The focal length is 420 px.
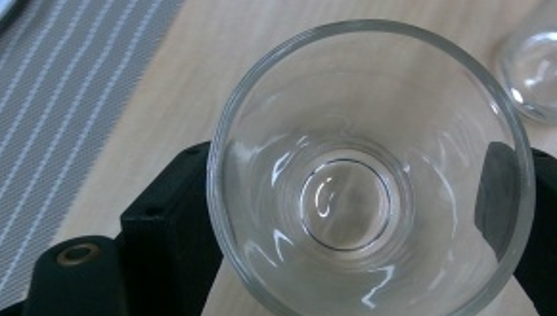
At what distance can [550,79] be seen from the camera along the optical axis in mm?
171

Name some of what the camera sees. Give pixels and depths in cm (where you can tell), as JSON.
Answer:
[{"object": "placemat", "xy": [39, 89], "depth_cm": 24.4}, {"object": "held glass", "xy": [366, 184]}]

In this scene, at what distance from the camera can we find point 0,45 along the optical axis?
9.89 inches

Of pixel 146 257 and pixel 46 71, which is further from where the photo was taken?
pixel 46 71

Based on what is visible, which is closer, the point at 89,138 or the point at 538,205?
the point at 538,205

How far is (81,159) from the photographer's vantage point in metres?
0.23

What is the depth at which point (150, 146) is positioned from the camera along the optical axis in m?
0.23

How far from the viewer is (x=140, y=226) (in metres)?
0.07

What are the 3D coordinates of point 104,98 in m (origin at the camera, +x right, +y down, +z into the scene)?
(-0.095, -0.033, 0.239)

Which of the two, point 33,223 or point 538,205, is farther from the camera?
point 33,223

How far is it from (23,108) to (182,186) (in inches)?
8.05

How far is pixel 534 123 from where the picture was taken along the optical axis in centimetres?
20.5

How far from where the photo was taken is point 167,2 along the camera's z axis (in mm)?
242

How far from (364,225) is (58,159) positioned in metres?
0.17

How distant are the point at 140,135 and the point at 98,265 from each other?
17.3 cm

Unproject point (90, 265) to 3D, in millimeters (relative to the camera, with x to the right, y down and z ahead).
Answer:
(-30, 17, 69)

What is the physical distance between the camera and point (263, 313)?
21.2 centimetres

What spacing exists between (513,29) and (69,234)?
0.862ft
